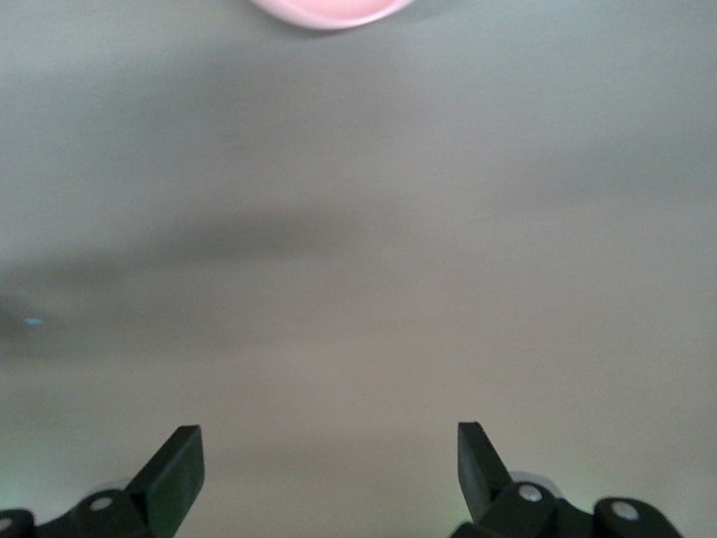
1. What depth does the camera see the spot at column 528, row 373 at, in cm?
43.9 cm
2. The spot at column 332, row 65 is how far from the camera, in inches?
11.8 in
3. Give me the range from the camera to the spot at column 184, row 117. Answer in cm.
31.9 cm
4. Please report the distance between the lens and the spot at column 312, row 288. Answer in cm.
39.1 cm
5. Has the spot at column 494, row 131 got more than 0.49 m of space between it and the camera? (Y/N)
N
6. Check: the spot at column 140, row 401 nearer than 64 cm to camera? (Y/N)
Y
